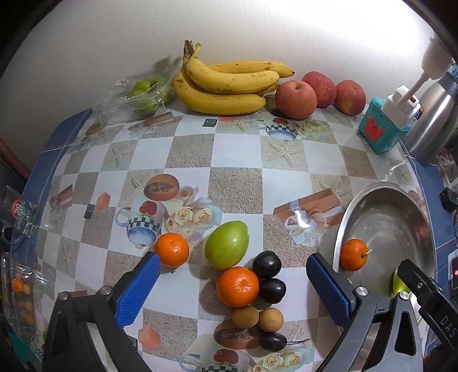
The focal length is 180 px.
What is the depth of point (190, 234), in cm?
19.6
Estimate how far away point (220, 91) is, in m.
0.244
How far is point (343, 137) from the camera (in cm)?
25.2
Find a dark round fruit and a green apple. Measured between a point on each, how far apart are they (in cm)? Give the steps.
Dark round fruit: pixel (266, 264), depth: about 15.9 cm
Green apple: pixel (226, 245), depth: about 15.6 cm
Difference in the image plane: about 4.3 cm
Depth difference = 15.9 - 15.6 = 0.3 cm
Straight-line distance = sqrt(difference in the image plane^2 + depth difference^2) = sqrt(4.3^2 + 0.3^2) = 4.3 cm
